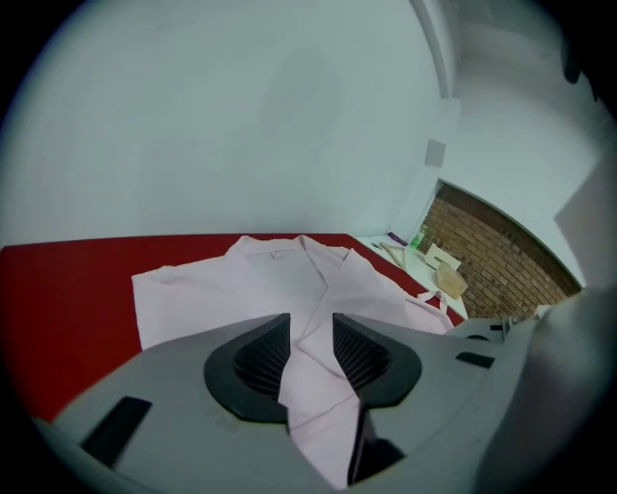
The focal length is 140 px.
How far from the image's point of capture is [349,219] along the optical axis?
636 millimetres

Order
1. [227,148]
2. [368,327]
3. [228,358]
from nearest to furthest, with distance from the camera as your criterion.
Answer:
[228,358] → [368,327] → [227,148]

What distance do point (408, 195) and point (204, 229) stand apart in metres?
1.31

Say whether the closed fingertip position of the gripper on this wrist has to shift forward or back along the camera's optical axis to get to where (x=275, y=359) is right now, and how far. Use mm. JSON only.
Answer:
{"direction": "back", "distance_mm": 24}

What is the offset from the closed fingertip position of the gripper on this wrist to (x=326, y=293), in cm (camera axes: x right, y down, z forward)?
(1.7, 3.8, 14.6)

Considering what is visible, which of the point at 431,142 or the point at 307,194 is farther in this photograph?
the point at 431,142

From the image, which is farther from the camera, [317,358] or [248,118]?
[248,118]

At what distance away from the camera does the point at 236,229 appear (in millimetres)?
327

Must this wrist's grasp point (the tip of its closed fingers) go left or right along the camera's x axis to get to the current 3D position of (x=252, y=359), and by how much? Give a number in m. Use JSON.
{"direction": "left", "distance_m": 0.041}

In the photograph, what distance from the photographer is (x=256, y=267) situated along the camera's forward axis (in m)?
0.24

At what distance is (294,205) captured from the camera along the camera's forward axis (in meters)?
0.41

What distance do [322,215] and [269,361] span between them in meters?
0.47

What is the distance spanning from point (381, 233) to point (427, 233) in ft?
1.93

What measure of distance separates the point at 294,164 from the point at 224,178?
170mm

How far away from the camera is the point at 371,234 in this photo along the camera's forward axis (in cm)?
90.9

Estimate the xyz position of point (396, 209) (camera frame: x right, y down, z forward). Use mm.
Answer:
(644, -258, 1014)

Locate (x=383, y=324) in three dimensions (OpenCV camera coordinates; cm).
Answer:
(4.6, 5.3, 8.2)

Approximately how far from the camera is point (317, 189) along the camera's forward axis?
16.90 inches

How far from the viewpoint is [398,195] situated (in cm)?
89.3

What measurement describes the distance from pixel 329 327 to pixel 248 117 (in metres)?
0.39

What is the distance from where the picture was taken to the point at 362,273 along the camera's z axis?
1.150 ft

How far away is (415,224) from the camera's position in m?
1.07

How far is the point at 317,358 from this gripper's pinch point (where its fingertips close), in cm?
8.5

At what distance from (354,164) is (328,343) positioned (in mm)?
524

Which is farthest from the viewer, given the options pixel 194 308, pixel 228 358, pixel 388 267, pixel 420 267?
pixel 420 267

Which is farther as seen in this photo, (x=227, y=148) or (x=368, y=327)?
(x=227, y=148)

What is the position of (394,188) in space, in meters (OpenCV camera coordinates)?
(0.505, -0.338, 0.798)
